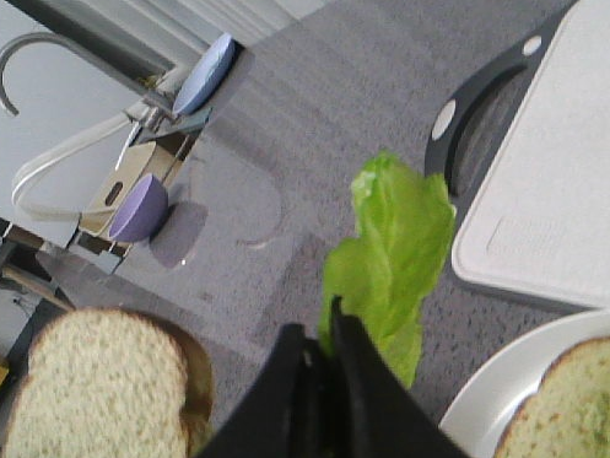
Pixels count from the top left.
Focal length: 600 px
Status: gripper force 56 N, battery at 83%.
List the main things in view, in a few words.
Bread, lettuce, plate, cutting board, sink, faucet, purple bowl
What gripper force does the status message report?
The reported gripper force is 56 N.
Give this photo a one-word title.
Sandwich
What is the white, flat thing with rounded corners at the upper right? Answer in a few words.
A white cutting board
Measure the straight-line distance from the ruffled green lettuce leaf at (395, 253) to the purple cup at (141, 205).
91.9 centimeters
